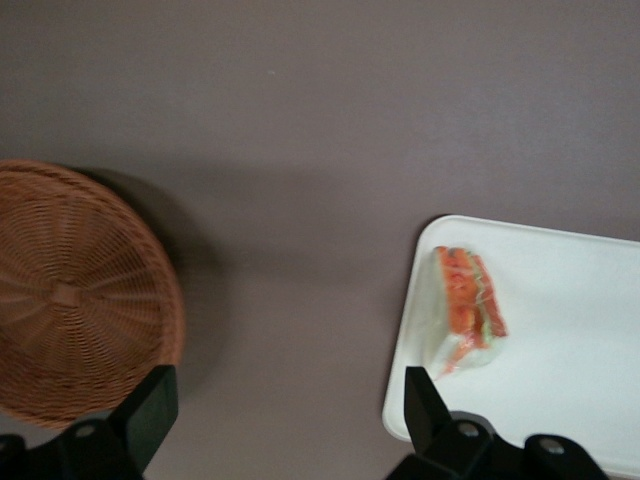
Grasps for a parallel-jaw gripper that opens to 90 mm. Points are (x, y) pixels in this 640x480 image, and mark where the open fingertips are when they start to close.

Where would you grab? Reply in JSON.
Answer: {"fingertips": [[431, 308], [513, 318]]}

